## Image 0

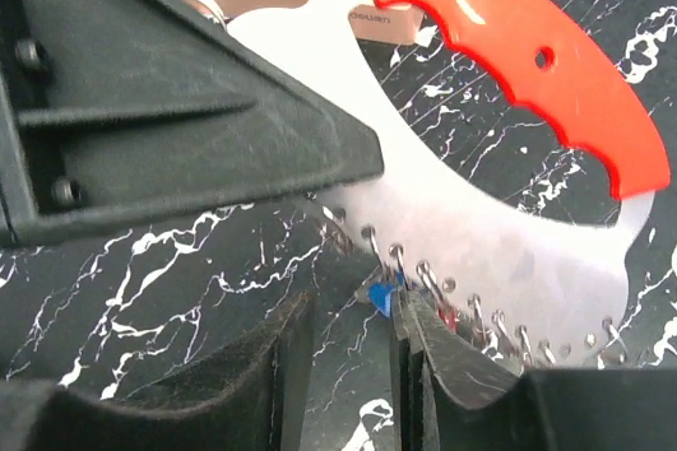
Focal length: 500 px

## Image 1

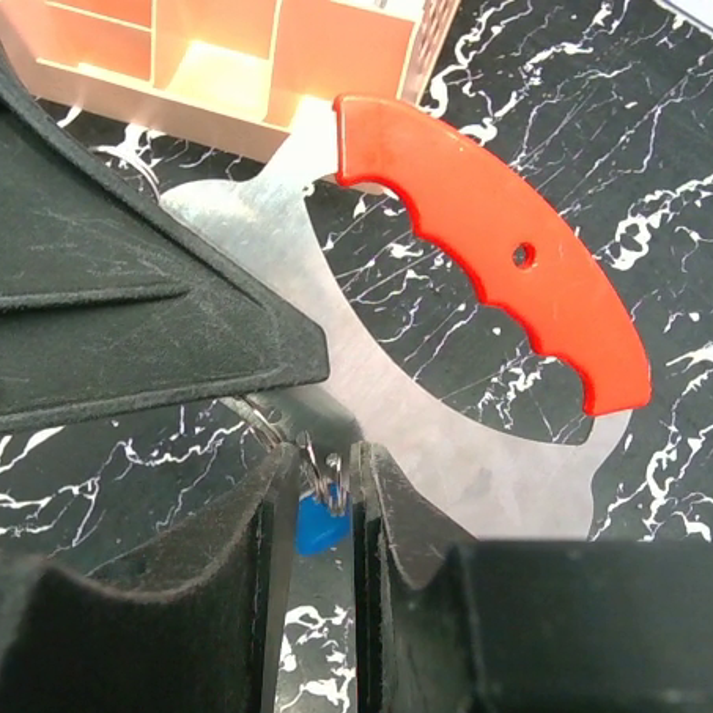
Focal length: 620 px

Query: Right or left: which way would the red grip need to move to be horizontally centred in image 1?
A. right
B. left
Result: B
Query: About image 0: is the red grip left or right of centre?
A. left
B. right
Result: B
